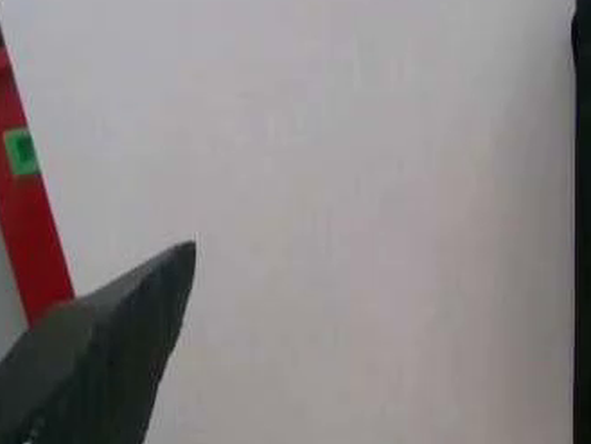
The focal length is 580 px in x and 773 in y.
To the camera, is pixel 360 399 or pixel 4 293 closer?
pixel 360 399

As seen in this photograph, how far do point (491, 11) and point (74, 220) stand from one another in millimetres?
390

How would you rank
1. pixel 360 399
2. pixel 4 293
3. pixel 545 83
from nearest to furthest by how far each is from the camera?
pixel 545 83, pixel 360 399, pixel 4 293

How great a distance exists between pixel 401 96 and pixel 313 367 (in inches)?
7.99

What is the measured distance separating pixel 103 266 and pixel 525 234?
1.248ft

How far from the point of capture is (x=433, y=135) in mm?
478

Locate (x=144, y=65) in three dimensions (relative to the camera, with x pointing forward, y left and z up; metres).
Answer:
(0.519, 0.124, 0.098)

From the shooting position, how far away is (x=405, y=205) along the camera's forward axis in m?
0.495

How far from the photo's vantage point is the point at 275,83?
49.8 cm

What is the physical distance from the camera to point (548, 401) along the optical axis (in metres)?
0.501

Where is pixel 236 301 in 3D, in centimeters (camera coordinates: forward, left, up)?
(54.5, 5.1, -5.5)

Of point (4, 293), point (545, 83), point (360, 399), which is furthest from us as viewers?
point (4, 293)

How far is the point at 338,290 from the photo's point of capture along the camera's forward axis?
0.522 metres

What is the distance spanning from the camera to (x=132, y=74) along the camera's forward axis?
523 millimetres

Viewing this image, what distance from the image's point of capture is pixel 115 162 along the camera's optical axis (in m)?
0.542

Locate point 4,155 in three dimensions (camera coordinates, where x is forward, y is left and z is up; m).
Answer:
(0.723, 0.329, 0.056)

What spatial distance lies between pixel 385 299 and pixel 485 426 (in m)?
0.132

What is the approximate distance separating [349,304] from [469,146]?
0.489 feet

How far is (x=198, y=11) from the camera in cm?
50.0

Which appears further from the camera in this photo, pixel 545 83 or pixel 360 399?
pixel 360 399

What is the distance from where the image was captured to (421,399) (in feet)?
1.725

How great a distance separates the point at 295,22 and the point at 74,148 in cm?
21.6

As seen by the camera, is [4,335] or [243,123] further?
[4,335]
